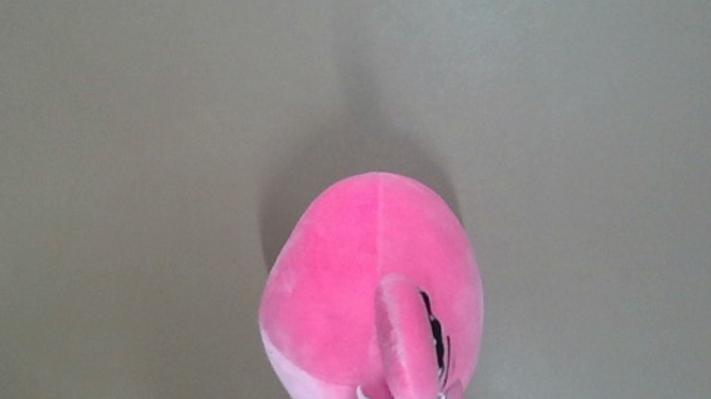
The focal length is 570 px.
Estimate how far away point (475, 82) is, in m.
0.405
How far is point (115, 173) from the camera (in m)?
0.457
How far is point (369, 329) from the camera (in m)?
0.286
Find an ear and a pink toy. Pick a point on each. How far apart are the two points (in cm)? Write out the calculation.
Ear: at (404, 332), depth ≈ 25.6 cm
Pink toy: at (372, 310), depth ≈ 28.5 cm
Gap across the image ≈ 1.4 cm
Depth gap = 28.5 - 25.6 = 2.9 cm
Total distance = √(gap across the image² + depth gap²) = √(1.4² + 2.9²) = 3.2 cm
